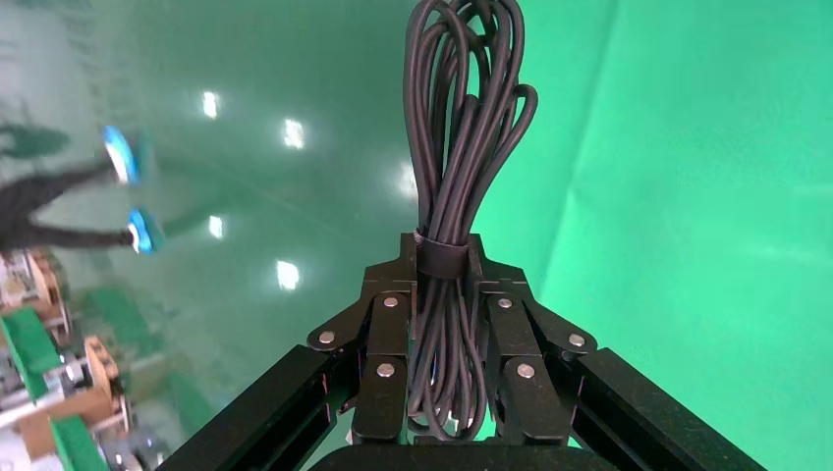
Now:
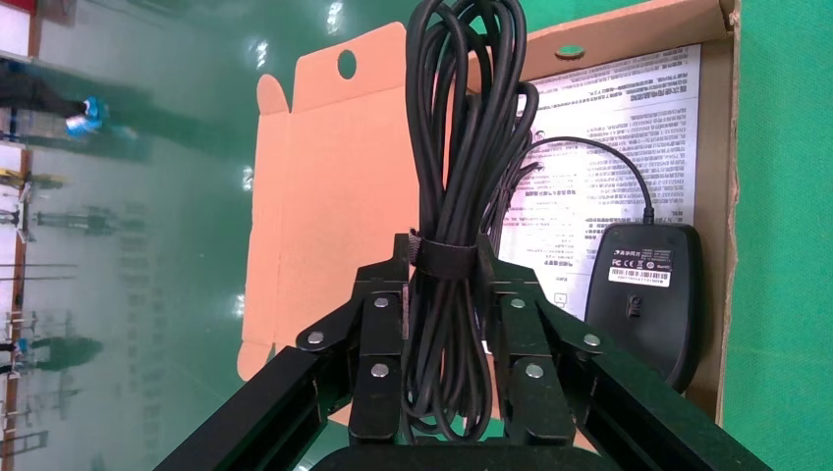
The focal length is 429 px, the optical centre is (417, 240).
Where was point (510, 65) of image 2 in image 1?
moved
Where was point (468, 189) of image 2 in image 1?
moved
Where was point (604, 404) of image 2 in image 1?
on the gripper
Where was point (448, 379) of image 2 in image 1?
moved
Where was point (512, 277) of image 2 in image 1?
on the gripper
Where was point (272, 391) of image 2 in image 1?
on the gripper
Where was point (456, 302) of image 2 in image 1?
moved
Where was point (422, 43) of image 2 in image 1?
moved
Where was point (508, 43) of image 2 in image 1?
moved
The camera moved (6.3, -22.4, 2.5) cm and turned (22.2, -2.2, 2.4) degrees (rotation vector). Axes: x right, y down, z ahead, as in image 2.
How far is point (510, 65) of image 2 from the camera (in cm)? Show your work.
Same point in image 1: it moved, so can't triangulate
Estimated depth ≈ 13.8 cm
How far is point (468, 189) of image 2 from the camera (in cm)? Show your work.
Same point in image 1: it moved, so can't triangulate
Estimated depth ≈ 14.6 cm
